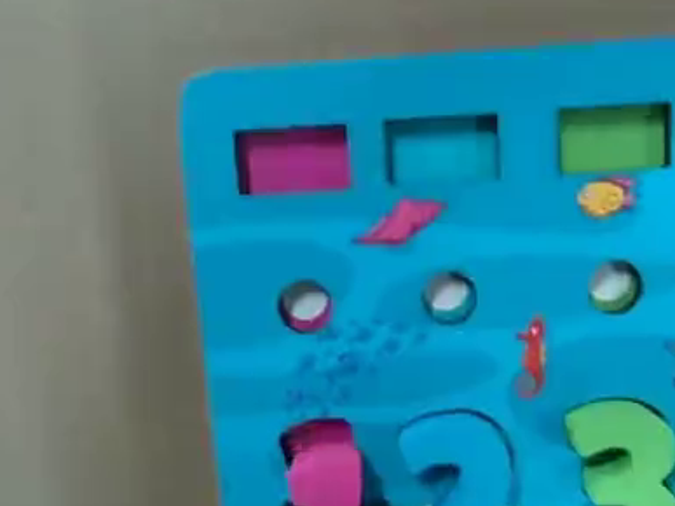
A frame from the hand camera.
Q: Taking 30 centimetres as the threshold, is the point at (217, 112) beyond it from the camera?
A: no
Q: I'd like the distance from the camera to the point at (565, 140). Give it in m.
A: 0.161
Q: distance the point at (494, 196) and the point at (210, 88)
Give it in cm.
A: 7.1
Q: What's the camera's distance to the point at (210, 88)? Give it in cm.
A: 16.3
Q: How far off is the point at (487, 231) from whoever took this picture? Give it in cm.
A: 16.1
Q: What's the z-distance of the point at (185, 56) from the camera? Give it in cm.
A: 16.7
